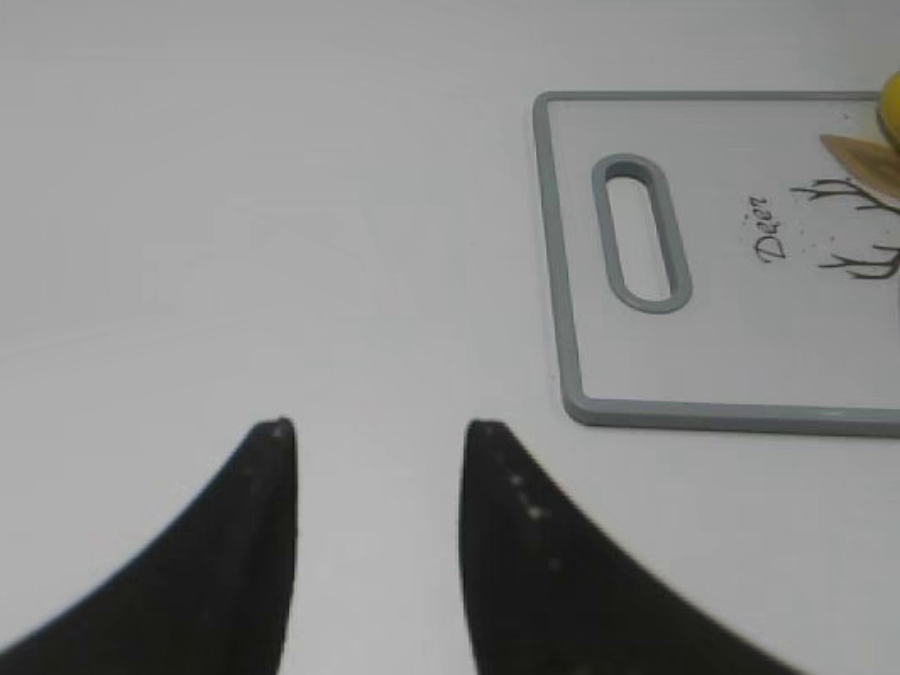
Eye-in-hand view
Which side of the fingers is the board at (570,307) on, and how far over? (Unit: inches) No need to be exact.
4 inches right
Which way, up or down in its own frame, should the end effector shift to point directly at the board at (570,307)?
down
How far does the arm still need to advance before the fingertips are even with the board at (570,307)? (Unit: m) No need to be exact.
around 0.27 meters
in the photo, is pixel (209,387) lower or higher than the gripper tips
higher
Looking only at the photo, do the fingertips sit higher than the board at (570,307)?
no
